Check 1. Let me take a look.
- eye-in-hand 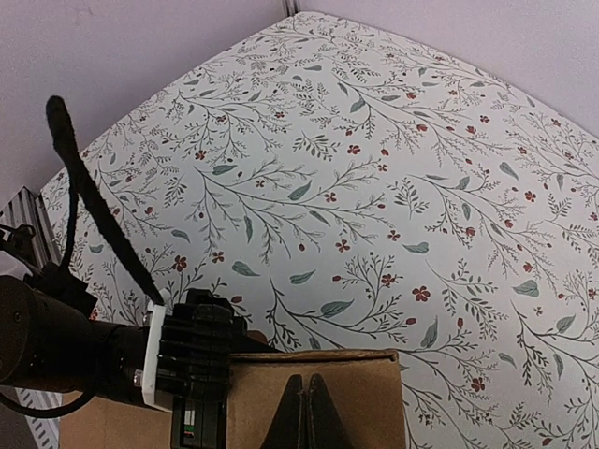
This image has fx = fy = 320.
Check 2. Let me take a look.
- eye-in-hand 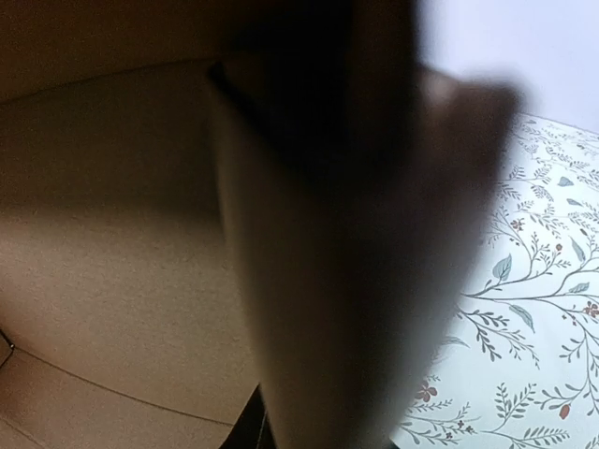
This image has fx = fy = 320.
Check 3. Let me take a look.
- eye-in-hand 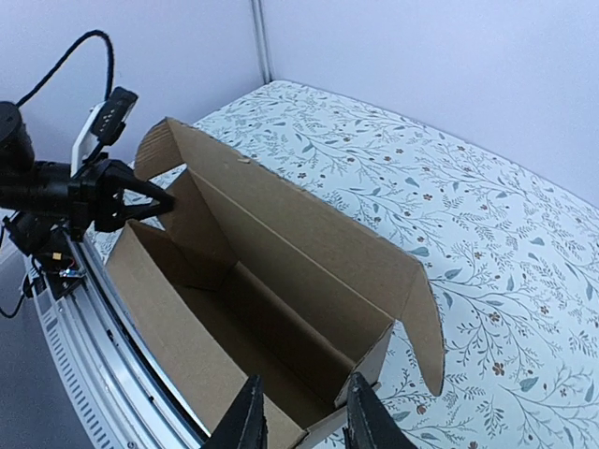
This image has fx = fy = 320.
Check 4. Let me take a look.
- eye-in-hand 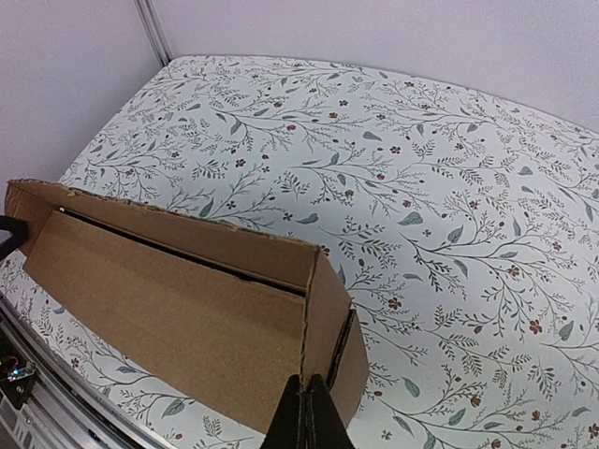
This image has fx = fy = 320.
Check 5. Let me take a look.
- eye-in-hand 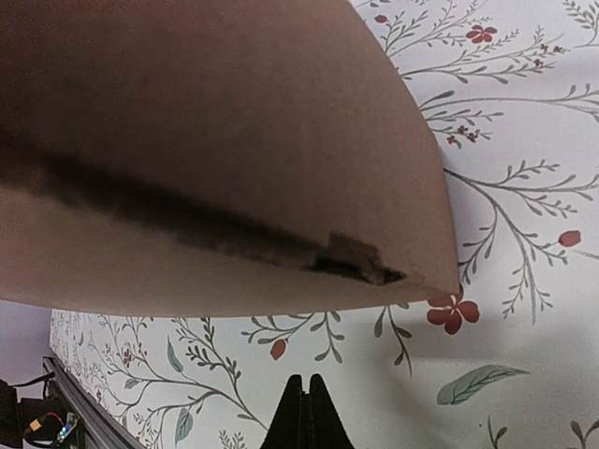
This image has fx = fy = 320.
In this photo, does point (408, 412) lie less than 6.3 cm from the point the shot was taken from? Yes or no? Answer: No
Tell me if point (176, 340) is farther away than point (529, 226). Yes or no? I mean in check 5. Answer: Yes
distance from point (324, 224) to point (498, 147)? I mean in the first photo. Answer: Estimated: 26.8 cm.
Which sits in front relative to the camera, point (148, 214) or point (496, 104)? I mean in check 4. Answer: Point (148, 214), by the look of it.
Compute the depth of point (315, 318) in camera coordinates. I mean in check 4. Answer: Roughly 8.5 cm from the viewpoint.
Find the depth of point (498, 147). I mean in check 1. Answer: I'd estimate 37.0 cm.
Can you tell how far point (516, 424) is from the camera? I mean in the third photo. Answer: Depth: 26.9 cm.
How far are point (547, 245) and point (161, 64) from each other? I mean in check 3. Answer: They're about 92.5 cm apart.
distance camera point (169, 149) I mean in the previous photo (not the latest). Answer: Estimated at 52.0 cm.
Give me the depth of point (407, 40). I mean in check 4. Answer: It's roughly 51.5 cm from the lens.
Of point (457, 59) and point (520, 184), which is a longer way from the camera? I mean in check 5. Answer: point (457, 59)
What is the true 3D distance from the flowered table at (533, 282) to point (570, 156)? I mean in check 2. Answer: I get 26.7 cm.
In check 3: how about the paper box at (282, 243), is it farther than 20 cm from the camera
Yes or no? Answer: Yes
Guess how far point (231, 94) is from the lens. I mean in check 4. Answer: 58.9 cm or so.
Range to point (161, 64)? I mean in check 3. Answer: The depth is 68.4 cm.
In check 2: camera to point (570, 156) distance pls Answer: Approximately 32.8 cm.
